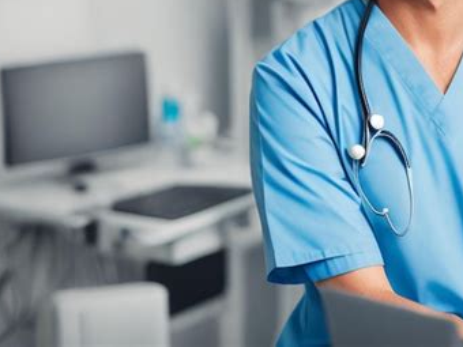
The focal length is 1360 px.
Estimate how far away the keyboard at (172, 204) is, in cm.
285.7
